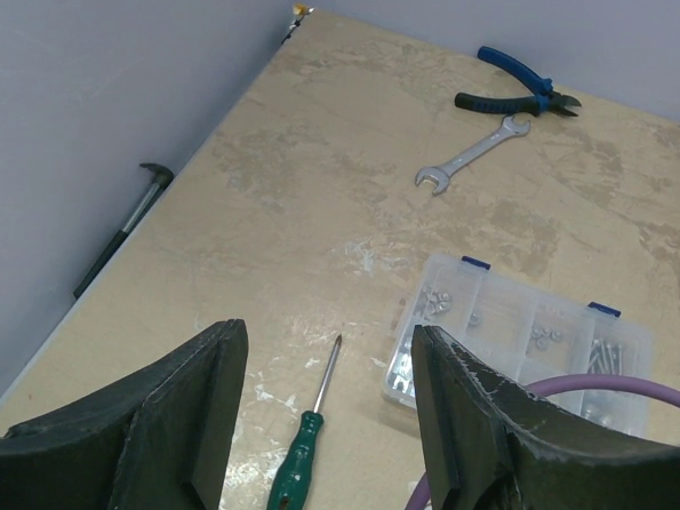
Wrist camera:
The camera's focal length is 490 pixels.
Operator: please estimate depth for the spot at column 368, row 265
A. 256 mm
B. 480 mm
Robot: B
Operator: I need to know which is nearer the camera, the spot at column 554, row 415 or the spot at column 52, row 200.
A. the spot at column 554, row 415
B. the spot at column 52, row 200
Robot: A
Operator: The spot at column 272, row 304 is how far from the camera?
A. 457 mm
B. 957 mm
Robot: A
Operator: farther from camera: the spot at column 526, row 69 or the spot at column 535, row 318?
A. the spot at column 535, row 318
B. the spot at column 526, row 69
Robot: B
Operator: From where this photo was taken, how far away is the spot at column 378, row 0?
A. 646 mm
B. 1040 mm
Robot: A
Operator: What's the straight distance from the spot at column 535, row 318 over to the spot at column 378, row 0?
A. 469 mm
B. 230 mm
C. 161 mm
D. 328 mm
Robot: A
